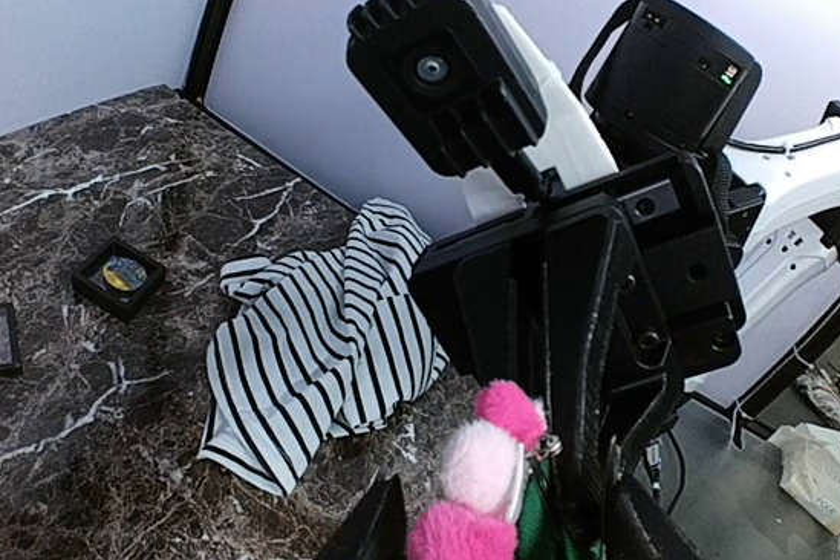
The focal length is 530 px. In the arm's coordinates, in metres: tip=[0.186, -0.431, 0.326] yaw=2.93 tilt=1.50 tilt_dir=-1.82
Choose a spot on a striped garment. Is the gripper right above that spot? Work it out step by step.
Striped garment: at (328, 345)
Where the gripper would land: (497, 505)
Gap right in the picture ≈ -0.034 m
Gap up in the picture ≈ 0.296 m
Picture right, in the arm's axes = (cos(yaw), sin(yaw)) = (cos(2.93), sin(2.93)) = (-0.978, 0.210)
Picture up, in the arm's axes = (-sin(yaw), cos(yaw)) = (-0.210, -0.978)
Move = gap right * picture right + gap up * picture up = -0.034 * (-0.978, 0.210) + 0.296 * (-0.210, -0.978) = (-0.029, -0.297) m
Goal = tip + move = (0.186, -0.431) + (-0.029, -0.297) = (0.157, -0.728) m
Length of the move = sqrt((-0.029)^2 + (-0.297)^2) = 0.298 m
Lined up (within 0.02 m)? 0.298 >= 0.02, so no
